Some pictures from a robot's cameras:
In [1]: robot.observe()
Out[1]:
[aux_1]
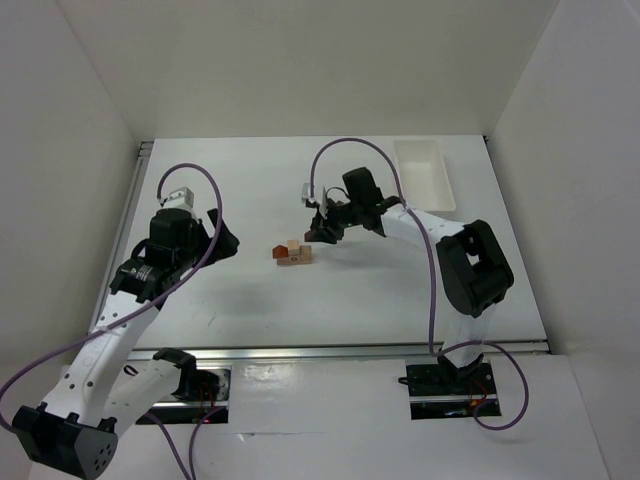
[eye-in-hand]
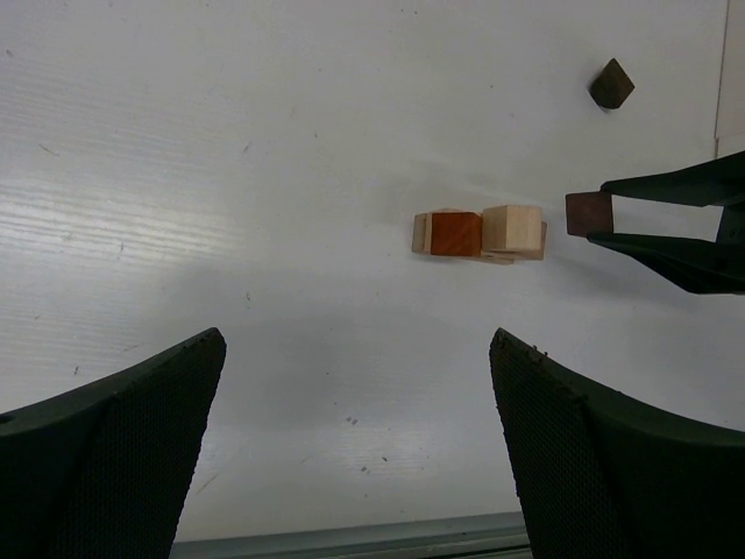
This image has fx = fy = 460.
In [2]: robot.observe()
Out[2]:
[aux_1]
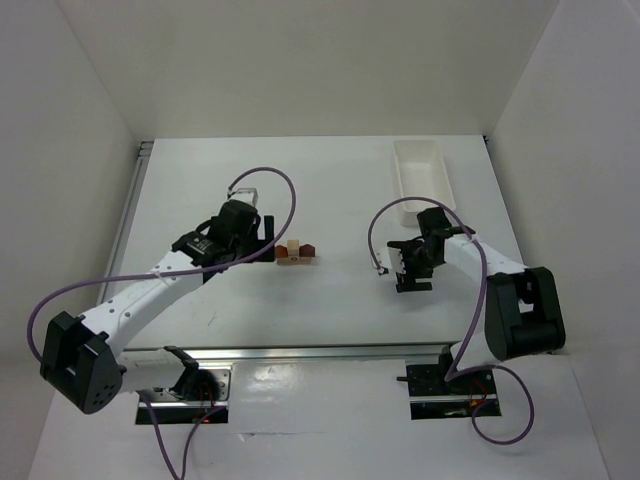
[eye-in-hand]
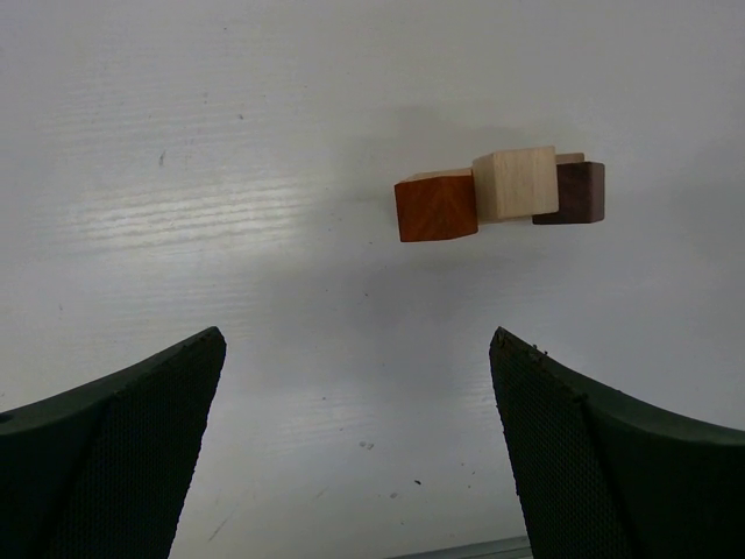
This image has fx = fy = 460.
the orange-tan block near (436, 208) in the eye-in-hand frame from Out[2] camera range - 21.6 centimetres
